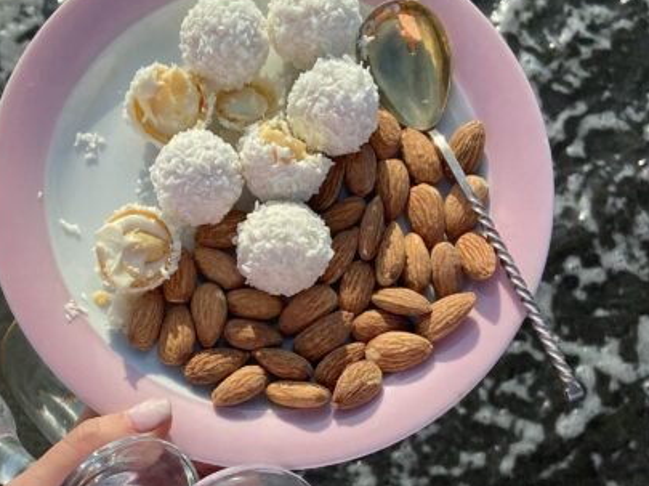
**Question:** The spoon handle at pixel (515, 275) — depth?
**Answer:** Measured from the camera, the spoon handle at pixel (515, 275) is 49.1 cm away.

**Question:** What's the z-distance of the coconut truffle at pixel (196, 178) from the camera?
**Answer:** In this image, the depth of the coconut truffle at pixel (196, 178) is roughly 48.0 cm.

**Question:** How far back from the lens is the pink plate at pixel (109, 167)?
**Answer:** The estimated depth of the pink plate at pixel (109, 167) from the camera is 50.9 cm.

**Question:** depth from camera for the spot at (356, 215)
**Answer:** The spot at (356, 215) has a depth from the camera of 50.0 cm.

